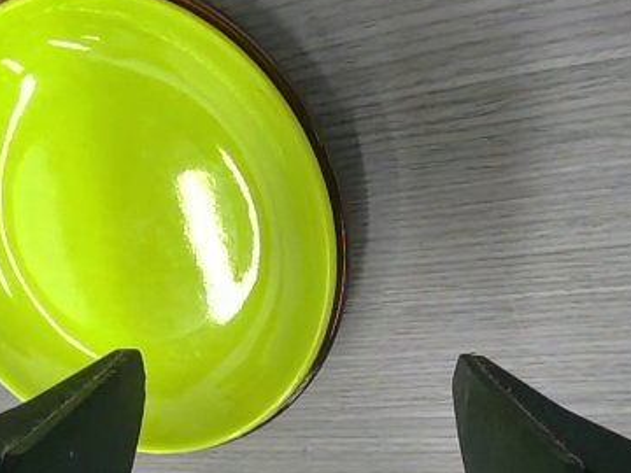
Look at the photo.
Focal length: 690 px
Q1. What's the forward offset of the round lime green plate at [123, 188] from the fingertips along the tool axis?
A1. about 8.4 centimetres

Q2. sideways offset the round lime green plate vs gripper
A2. left: 5.7 centimetres

